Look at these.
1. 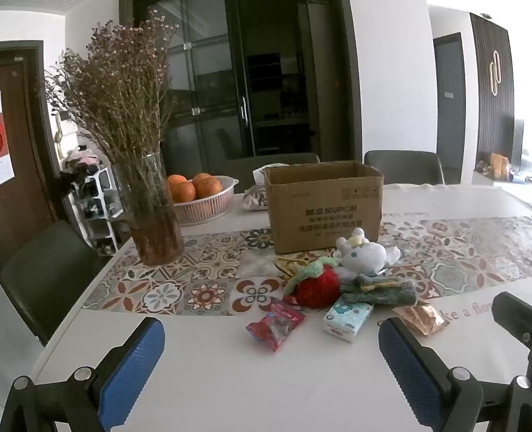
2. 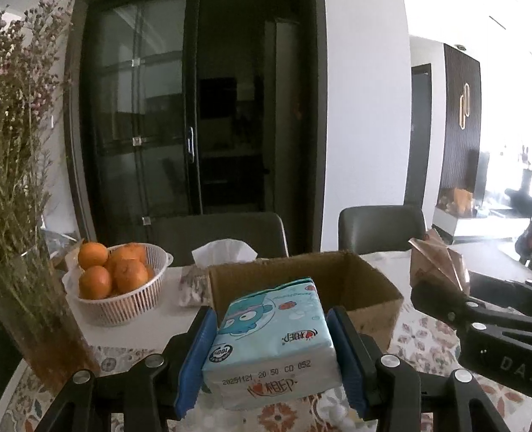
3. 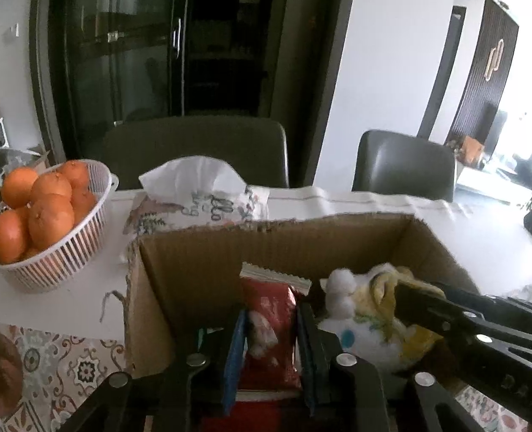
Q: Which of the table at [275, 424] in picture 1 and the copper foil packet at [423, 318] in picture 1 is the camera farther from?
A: The copper foil packet.
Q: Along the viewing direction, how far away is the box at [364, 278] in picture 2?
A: Its depth is about 37.0 centimetres.
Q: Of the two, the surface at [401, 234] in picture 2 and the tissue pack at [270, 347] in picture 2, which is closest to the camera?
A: The tissue pack at [270, 347] in picture 2 is closer.
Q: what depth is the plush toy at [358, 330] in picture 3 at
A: It's roughly 15.0 centimetres from the lens.
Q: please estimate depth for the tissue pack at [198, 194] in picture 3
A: Approximately 33.3 centimetres.
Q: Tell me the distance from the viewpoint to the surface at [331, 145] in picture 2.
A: About 143.3 centimetres from the camera.
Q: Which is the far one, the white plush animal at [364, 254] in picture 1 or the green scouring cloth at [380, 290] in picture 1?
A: the white plush animal
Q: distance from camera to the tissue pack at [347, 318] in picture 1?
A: About 32.3 centimetres.
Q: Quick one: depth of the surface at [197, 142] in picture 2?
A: The depth is 146.1 centimetres.
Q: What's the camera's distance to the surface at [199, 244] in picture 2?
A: Close to 67.4 centimetres.
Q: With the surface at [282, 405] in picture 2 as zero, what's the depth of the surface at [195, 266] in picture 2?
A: Something like 27.2 centimetres.
